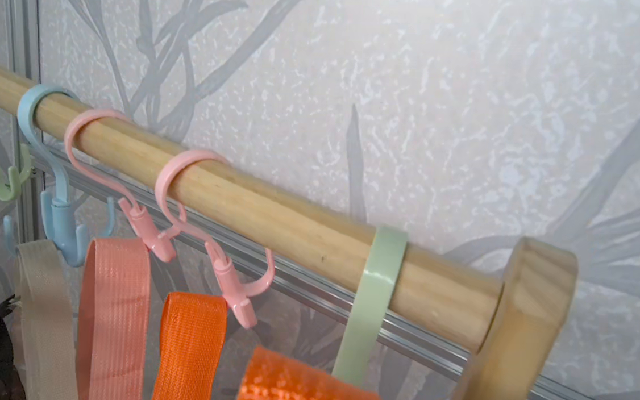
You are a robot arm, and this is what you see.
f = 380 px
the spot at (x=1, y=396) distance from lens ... 34.6 cm
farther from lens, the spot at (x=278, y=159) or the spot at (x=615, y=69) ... the spot at (x=278, y=159)
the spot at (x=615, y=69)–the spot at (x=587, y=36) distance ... 3.4 cm
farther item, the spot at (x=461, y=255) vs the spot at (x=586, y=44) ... the spot at (x=461, y=255)
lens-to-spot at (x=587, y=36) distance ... 34.0 cm
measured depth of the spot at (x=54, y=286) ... 27.6 cm
